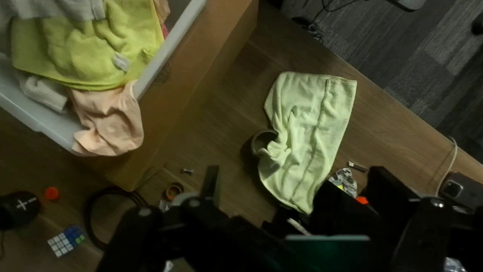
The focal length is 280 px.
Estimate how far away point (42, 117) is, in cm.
43.3
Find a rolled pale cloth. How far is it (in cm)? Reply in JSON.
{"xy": [45, 92], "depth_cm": 45.2}
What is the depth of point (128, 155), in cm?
52.4
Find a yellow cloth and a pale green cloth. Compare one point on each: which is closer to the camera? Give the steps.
Yellow cloth: pixel (87, 49), depth ≈ 44.1 cm
Pale green cloth: pixel (309, 132), depth ≈ 78.4 cm
Compare the depths: 44.1 < 78.4
Closer to the camera: yellow cloth
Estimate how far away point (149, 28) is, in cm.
46.2
